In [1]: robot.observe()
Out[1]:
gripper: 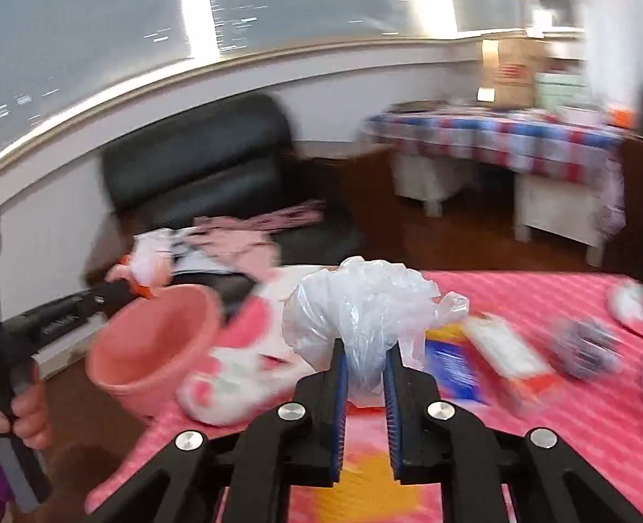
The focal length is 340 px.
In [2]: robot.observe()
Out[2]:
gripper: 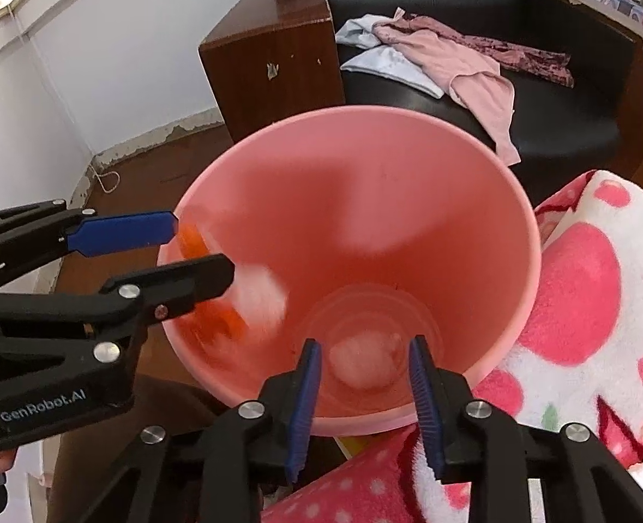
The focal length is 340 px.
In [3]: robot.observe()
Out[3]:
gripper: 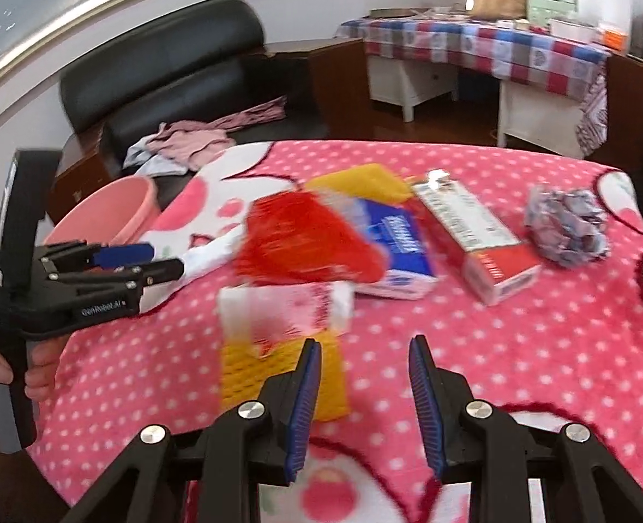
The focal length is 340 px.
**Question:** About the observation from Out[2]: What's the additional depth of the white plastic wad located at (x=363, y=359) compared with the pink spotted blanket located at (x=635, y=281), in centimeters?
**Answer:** 19.2cm.

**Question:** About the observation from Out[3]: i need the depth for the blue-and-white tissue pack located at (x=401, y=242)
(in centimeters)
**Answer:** 22.9cm.

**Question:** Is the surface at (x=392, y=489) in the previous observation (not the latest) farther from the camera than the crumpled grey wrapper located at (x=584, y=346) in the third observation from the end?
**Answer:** No.

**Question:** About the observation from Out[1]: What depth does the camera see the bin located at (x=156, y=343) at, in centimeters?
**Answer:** 53.2cm.

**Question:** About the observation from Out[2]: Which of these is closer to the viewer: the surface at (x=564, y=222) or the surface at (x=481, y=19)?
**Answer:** The surface at (x=564, y=222).

